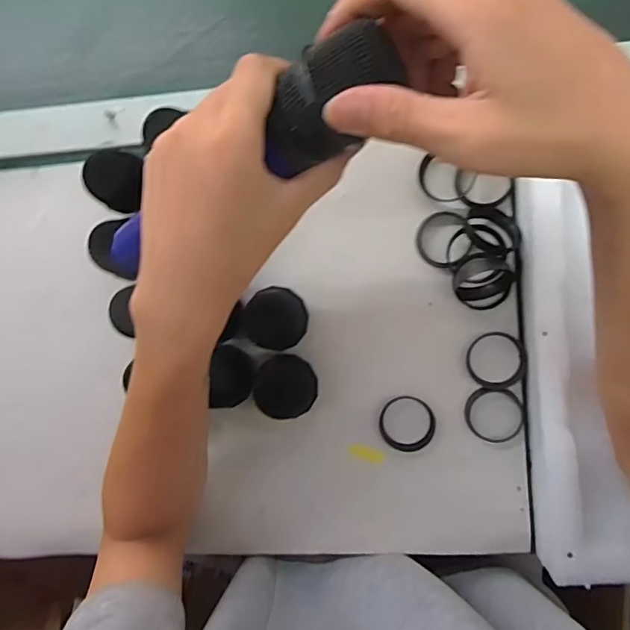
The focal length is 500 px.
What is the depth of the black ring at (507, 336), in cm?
38.3
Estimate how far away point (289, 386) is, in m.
0.365
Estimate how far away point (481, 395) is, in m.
0.388
